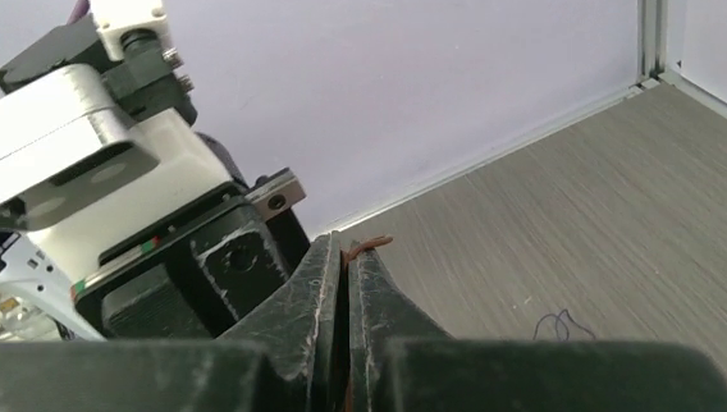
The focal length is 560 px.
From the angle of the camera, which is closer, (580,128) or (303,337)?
(303,337)

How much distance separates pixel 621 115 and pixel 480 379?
2.892 feet

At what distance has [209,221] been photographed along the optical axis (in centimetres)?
17.0

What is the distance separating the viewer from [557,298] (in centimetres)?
64.5

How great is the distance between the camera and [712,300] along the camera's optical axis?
0.586 m

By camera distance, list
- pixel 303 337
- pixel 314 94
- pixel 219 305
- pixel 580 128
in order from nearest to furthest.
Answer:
pixel 303 337
pixel 219 305
pixel 314 94
pixel 580 128

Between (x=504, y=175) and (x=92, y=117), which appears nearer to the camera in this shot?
(x=92, y=117)

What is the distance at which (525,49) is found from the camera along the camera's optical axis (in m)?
0.822

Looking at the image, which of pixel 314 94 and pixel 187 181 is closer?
pixel 187 181

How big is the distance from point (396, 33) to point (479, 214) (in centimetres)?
27.4

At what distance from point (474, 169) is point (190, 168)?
0.701 meters

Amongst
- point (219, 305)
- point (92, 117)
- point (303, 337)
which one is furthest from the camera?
point (219, 305)

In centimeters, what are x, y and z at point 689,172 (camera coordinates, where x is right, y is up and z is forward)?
(41.6, 4.4, 70.8)

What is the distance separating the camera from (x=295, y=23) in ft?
2.309

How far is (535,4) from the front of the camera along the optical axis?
78.1 cm

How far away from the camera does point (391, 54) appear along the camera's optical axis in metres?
0.768

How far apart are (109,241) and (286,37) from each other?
1.919 feet

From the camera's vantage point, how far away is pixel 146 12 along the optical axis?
0.508 feet

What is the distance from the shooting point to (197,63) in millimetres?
701

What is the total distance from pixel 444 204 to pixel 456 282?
0.470 ft

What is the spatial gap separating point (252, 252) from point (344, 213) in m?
0.744

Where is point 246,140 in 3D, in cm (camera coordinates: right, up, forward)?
(-16.8, 9.5, 78.9)

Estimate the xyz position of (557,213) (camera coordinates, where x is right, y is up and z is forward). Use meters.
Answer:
(0.255, -0.009, 0.731)
